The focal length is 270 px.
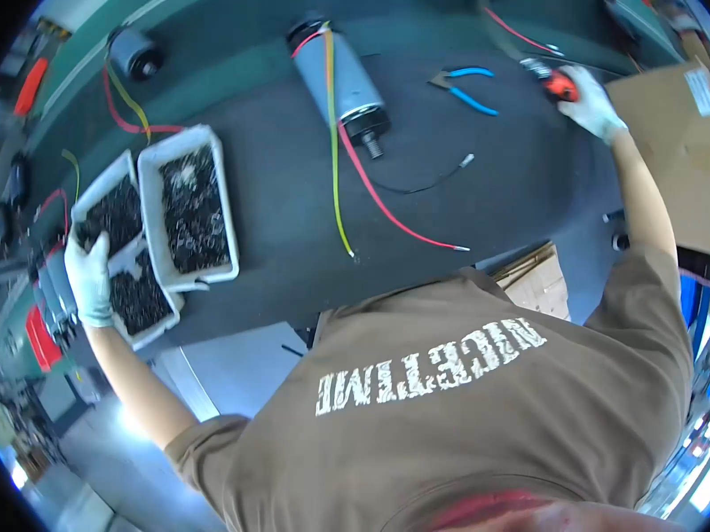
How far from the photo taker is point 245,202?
1.130 ft

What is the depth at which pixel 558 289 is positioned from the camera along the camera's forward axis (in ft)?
3.393

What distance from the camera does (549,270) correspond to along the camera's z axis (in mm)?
1038

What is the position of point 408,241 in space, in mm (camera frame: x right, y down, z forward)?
(72, -33, 365)

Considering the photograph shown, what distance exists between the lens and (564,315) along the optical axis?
106.1 cm

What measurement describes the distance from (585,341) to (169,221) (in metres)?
0.528

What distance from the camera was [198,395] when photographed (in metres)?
1.232

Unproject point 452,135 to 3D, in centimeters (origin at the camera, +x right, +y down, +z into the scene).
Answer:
(13.9, -19.1, 34.6)

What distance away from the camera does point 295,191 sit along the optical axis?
1.127ft

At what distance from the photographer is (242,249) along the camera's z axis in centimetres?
35.9

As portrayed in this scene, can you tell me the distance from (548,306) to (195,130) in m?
1.424

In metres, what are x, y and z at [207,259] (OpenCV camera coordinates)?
(-0.210, -0.009, 0.348)

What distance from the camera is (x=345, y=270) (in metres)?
0.373

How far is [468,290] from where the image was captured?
0.369 m

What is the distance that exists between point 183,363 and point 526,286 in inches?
67.67
